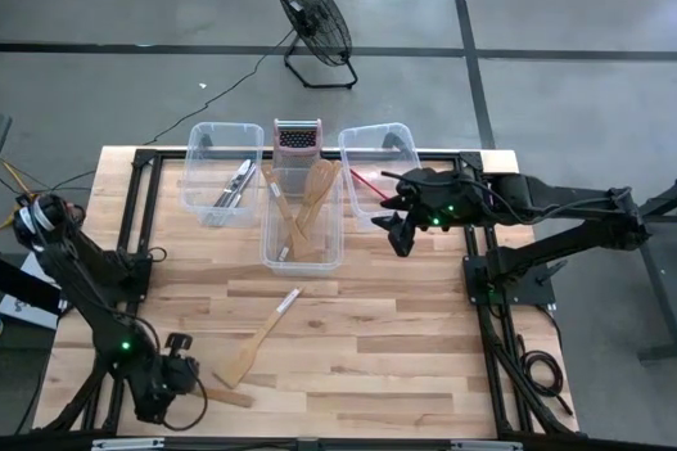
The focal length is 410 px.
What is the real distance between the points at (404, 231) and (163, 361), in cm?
52.2
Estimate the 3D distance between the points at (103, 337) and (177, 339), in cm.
20.8
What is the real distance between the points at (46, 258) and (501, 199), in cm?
71.3
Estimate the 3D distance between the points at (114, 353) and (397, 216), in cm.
54.6
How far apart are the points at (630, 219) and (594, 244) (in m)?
0.11
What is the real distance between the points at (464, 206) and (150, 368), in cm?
60.2
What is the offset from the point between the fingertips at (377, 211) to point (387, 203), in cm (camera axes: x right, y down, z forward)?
2.0, -1.5, -0.1
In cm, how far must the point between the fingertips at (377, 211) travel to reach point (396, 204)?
3.9
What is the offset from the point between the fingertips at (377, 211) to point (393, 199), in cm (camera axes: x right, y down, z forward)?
3.0, -2.2, -1.5
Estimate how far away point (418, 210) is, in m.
0.71
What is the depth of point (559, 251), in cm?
80.0
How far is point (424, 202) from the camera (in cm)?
69.6
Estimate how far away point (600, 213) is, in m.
0.64
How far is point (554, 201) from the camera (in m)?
0.63
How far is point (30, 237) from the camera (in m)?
0.67
